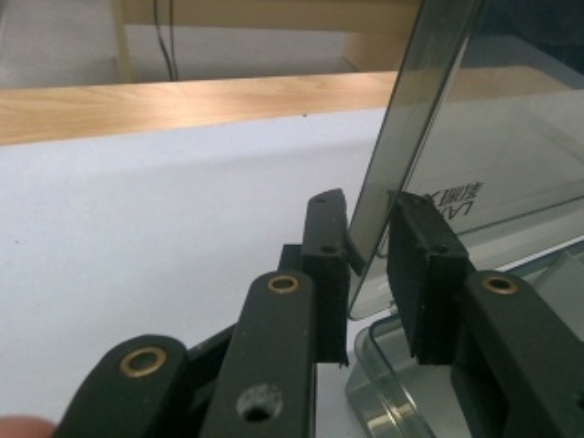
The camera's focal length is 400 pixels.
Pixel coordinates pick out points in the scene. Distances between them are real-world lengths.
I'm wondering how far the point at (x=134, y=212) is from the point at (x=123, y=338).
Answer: 6.6 centimeters
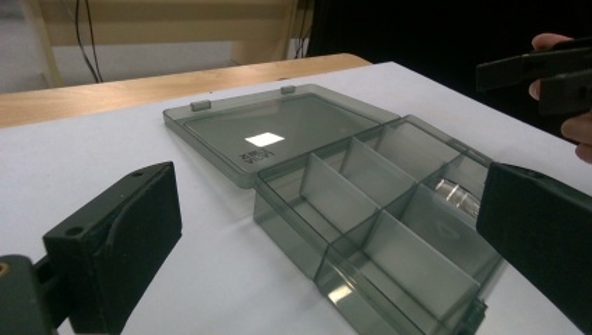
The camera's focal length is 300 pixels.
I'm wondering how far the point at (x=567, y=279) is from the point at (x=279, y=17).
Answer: 184.4 centimeters
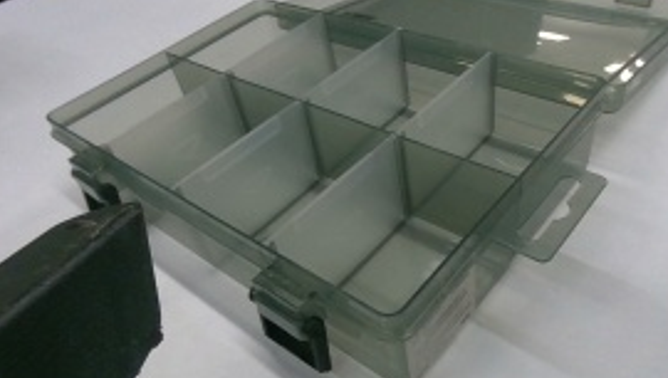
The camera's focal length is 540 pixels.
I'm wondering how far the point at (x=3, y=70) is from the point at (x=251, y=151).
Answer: 28.8 centimeters
